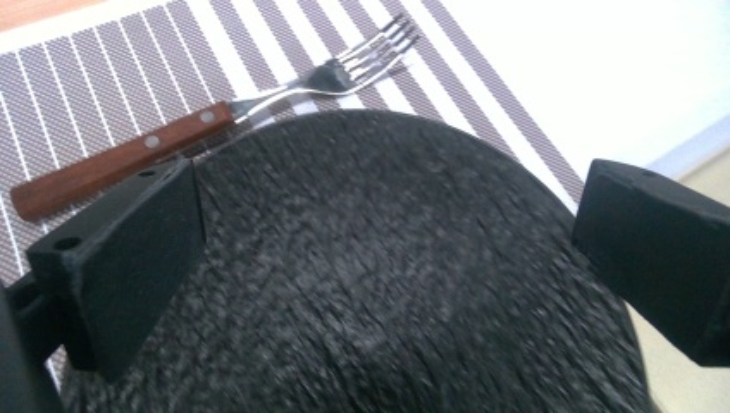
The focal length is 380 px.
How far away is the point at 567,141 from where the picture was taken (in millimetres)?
199

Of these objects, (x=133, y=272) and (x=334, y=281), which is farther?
(x=334, y=281)

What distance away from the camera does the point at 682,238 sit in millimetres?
66

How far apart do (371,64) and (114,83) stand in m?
0.132

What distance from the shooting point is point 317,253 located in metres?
0.159

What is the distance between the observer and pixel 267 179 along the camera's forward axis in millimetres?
158

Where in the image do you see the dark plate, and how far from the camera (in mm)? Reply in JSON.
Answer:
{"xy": [379, 284], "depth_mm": 158}

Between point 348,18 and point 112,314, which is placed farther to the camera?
point 348,18

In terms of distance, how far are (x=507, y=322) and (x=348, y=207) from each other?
0.270 ft

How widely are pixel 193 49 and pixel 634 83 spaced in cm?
25.1

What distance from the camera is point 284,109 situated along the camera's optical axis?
0.190 m

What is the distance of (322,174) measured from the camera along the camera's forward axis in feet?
0.534

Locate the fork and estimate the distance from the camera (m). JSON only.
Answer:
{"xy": [214, 110], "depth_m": 0.173}

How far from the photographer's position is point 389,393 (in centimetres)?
14.6

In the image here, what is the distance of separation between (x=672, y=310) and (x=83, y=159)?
20.7 cm

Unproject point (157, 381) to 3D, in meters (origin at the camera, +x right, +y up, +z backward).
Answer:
(-0.076, -0.064, -0.136)

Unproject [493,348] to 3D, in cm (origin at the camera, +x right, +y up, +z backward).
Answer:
(5.2, -5.8, -15.2)

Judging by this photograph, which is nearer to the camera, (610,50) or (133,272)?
(133,272)

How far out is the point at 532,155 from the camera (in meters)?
0.194
